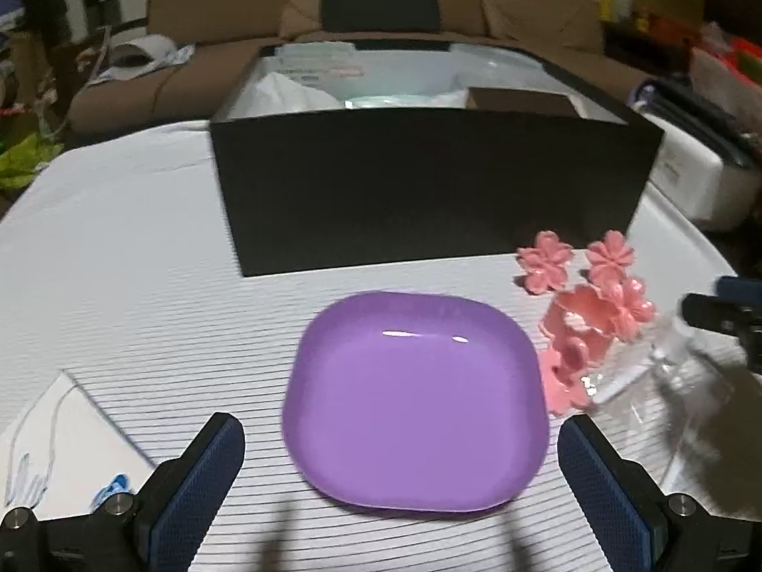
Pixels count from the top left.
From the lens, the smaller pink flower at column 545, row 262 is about 27.7 cm away.
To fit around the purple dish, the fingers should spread 12.9 cm.
